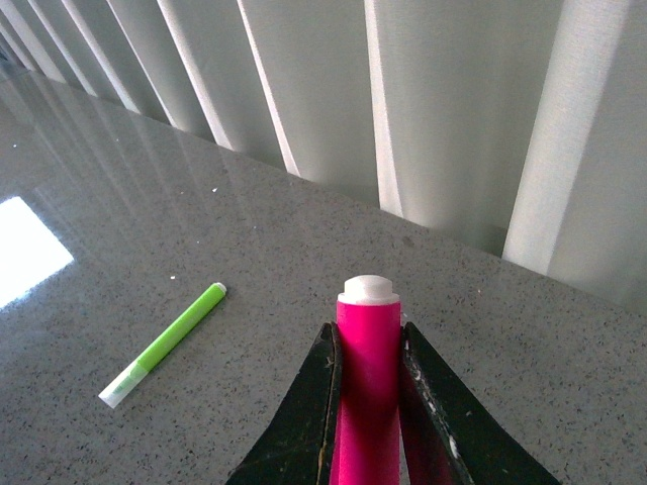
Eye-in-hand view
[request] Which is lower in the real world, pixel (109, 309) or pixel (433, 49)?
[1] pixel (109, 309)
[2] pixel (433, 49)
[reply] 1
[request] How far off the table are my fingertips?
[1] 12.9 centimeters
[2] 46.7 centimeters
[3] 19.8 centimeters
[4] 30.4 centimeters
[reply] 3
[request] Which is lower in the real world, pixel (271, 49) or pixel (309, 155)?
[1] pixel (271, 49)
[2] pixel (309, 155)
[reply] 2
